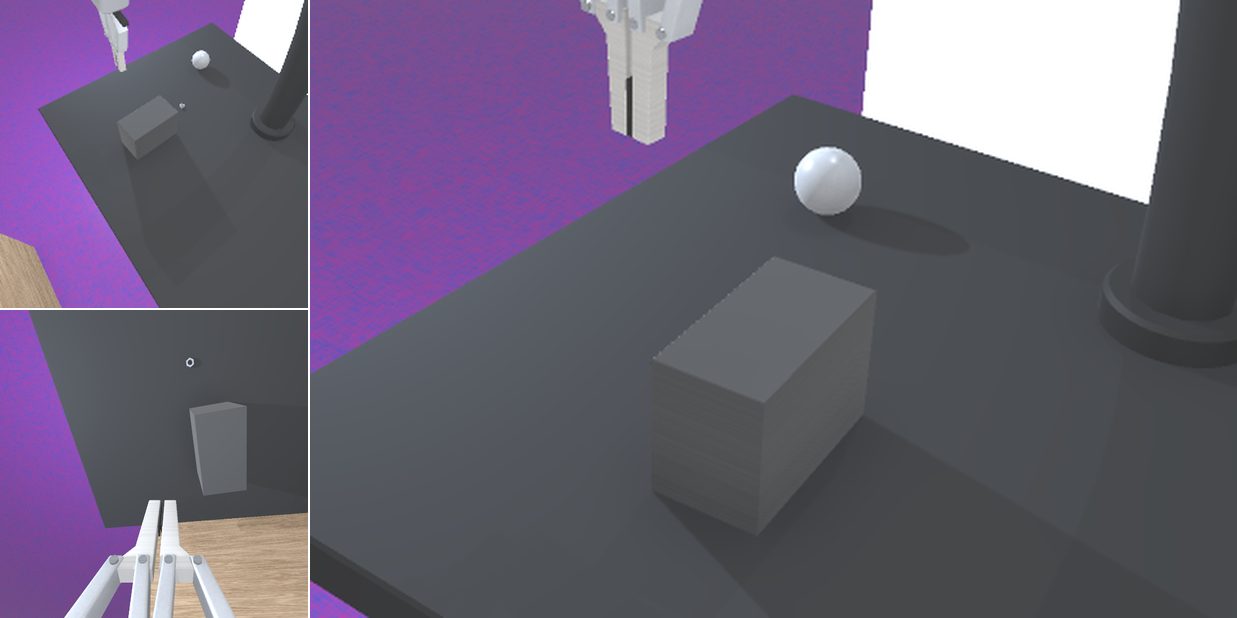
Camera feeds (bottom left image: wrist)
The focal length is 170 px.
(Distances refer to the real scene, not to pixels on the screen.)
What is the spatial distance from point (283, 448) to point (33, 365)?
1207mm

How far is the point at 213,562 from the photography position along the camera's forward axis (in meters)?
0.596

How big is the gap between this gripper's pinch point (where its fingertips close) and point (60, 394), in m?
0.234

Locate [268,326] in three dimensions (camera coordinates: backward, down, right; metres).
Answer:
(-0.197, -0.172, 0.145)

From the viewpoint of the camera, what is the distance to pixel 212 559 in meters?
0.606

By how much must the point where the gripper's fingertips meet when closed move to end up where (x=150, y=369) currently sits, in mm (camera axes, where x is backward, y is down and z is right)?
(-95, -165, -11)

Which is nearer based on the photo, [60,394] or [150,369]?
[150,369]

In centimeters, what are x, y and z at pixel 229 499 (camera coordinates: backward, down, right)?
(-30.3, 6.8, 14.4)

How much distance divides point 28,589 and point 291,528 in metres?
2.346

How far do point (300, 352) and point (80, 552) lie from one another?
71.12 inches

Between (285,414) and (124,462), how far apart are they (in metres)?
0.263

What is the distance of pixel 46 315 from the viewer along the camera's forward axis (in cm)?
22.9

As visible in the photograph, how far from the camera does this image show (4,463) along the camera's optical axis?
49.36 inches

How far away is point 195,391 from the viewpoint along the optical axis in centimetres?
23.8

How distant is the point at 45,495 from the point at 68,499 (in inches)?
6.48

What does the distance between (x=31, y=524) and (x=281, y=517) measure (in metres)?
1.717

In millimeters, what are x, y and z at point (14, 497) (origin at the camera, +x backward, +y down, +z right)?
(-1365, 241, -991)

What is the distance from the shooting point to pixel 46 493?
1318 millimetres

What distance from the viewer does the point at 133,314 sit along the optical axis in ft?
0.704

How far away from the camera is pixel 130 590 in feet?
5.557

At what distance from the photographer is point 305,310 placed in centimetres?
18.5
